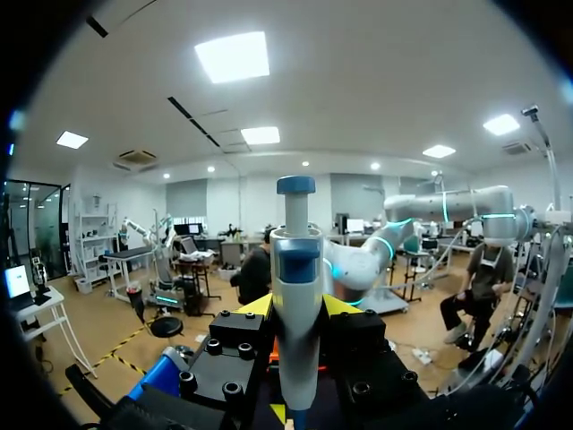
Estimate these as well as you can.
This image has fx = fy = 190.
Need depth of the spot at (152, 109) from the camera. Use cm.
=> 150.4 centimetres
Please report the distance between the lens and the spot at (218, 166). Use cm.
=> 411.9 centimetres
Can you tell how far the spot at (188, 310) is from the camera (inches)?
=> 81.0 inches
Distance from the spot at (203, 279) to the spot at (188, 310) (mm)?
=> 1338 millimetres
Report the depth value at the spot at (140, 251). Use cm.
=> 250.7 centimetres
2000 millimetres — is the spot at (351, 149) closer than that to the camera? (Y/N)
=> N
